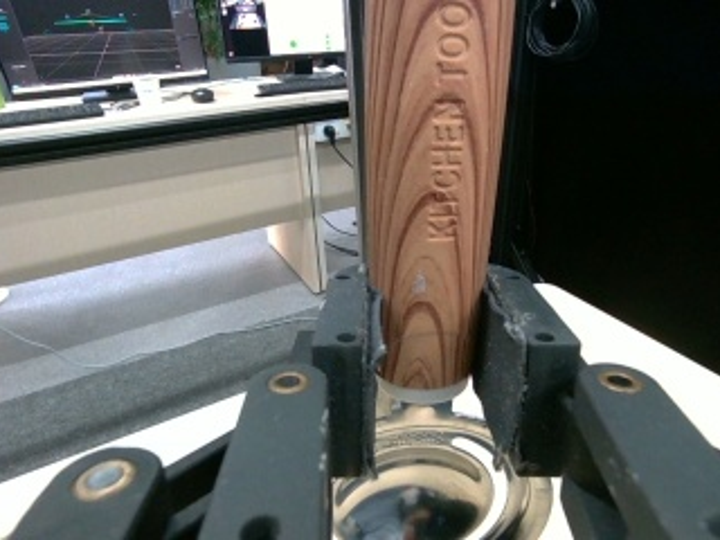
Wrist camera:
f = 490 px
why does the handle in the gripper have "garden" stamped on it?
it doesn't, the lettering on the handle starts with "kitchen".

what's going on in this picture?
a black gripper is holding a wood-grain handle upright above a shiny round metal piece on a white surface, with a desk and computer monitors in the background.

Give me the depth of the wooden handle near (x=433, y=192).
Roughly 84 millimetres.

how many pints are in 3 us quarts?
there are 6 pints in 3 us quarts.

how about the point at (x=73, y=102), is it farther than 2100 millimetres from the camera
No.

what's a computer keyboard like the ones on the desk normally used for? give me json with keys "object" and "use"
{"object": "keyboard", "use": "typing text and commands into a computer"}

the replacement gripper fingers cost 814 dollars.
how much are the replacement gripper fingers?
814 dollars

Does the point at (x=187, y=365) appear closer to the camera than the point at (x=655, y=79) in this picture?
No.

